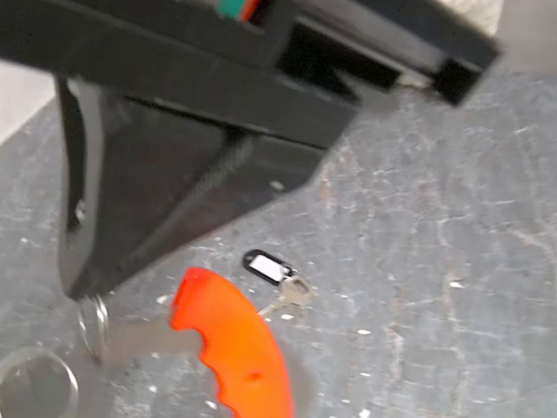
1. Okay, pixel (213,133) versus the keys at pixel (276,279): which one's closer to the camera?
Pixel (213,133), I think.
